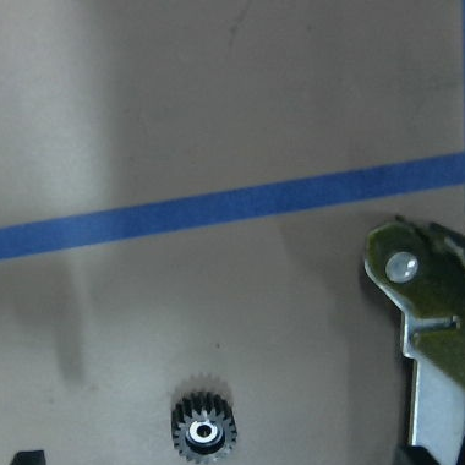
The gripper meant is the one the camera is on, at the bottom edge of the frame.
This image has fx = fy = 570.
What forward advance puts the fingertips level with the small toothed wheel?
28 millimetres.
